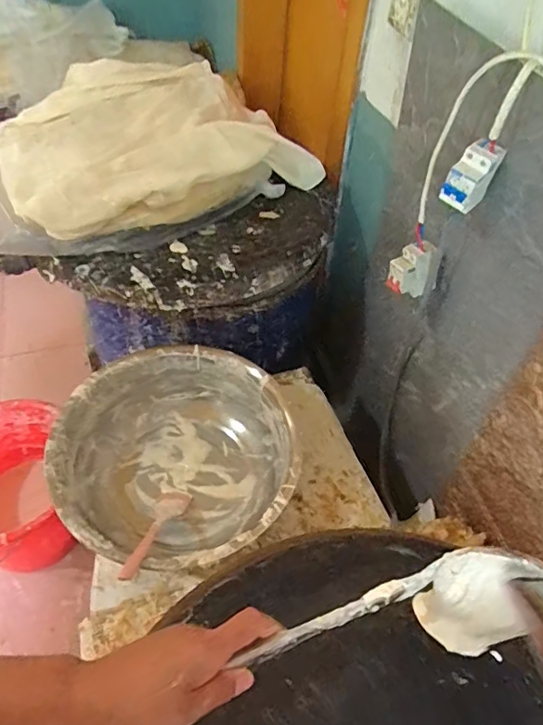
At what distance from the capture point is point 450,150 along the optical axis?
0.71 meters

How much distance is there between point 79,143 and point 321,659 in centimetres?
94.9

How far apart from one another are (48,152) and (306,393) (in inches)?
27.14

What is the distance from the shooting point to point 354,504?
91.0cm

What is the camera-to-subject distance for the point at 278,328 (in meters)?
1.14

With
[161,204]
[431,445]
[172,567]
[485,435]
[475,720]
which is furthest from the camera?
[431,445]

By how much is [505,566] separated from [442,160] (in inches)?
21.17

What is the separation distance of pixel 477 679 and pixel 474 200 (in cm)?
53.5

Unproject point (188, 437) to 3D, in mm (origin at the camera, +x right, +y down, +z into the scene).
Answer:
(-157, 143, 987)

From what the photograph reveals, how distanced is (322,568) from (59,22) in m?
2.38

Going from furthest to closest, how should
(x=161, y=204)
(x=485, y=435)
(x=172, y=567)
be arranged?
(x=161, y=204), (x=485, y=435), (x=172, y=567)

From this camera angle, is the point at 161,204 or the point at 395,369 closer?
the point at 161,204

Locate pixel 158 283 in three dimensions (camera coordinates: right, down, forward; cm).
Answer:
(-20.0, -13.9, 91.6)

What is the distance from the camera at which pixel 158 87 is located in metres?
1.17

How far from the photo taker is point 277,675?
1.540 feet

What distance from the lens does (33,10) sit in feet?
6.51

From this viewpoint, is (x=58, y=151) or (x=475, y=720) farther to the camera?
(x=58, y=151)

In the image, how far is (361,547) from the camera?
0.56 metres

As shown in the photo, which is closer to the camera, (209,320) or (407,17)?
(407,17)

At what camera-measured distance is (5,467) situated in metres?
1.38

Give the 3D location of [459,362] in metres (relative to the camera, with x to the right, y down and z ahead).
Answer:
(0.317, 0.000, 0.870)

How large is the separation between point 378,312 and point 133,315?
524 millimetres

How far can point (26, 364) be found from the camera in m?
1.79
